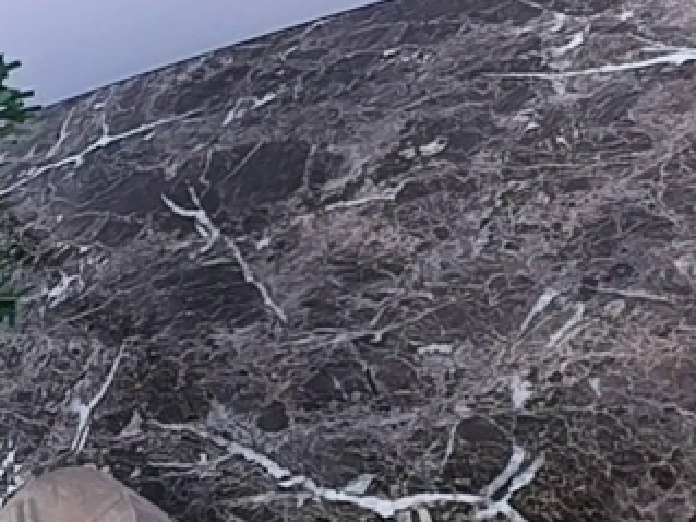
For my depth test, please say which of the spot at <328, 365> and the spot at <158, 208> is the farther object. The spot at <158, 208>
how far apart the spot at <158, 208> and the spot at <629, 481>
Write numbers in words. Thirty-five centimetres
Which of the two, the spot at <459, 33> or the spot at <592, 204>, is further from the camera? The spot at <459, 33>
How far is the spot at <655, 219> to the spot at <459, 33>? Write numbers in words. Twenty-one centimetres
What's the depth to the spot at <160, 49>? Write numbers in words. Sixty-five centimetres
In this picture, how far from the camera is the spot at <629, 481>? Write numbers in words. Twenty-five centimetres
What depth would a depth sensor at the camera report for the spot at <655, 219>? Write numbers in words. Thirty-two centimetres
What distance separates the spot at <592, 204> from the spot at <160, 49>? Write numbers in words. Forty-six centimetres
